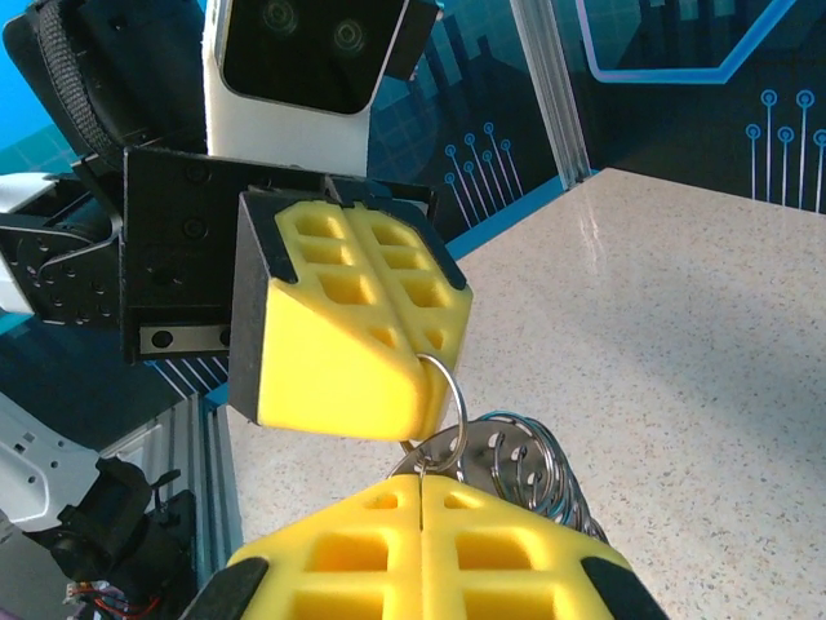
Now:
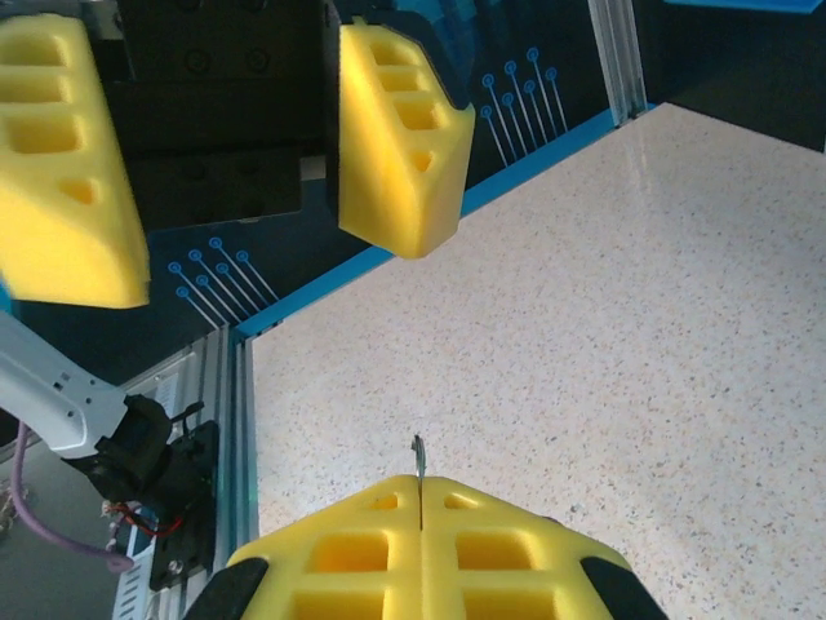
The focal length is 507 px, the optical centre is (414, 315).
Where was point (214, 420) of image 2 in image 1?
[190, 490]
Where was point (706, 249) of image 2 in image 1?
[669, 282]
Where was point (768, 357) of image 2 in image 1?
[745, 366]
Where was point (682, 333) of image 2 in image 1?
[662, 355]
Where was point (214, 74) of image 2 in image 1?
moved
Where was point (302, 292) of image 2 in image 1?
hidden
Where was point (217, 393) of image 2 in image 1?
[190, 462]
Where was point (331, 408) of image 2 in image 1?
[320, 463]
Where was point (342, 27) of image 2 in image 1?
moved
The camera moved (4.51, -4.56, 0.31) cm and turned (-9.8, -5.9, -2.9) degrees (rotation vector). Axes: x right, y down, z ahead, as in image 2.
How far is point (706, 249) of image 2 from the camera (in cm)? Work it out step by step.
In image 1: (669, 282)
Lens distortion: small
Without the rotation = (669, 282) rotated by (9.8, 5.9, 2.9) degrees = (750, 204)
Shift in y = 204 - 249 = -45 px
Pixels from centre = 204 - 315 = -111 px
Depth = (focal length * move down - pixels from centre * move ahead) / shift = (507 * (-4.56) - (-111) * 0.31) / (-45) = (-2311.92 - (-34.41)) / (-45) = -2277.51 / (-45) = 50.6 cm
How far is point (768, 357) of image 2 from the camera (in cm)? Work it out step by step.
In image 1: (745, 366)
Lens distortion: small
Without the rotation = (745, 366) rotated by (9.8, 5.9, 2.9) degrees = (822, 299)
Shift in y = 299 - 357 = -58 px
Pixels from centre = 299 - 315 = -16 px
Depth = (focal length * move down - pixels from centre * move ahead) / shift = (507 * (-4.56) - (-16) * 0.31) / (-58) = (-2311.92 - (-4.96)) / (-58) = -2306.96 / (-58) = 39.8 cm
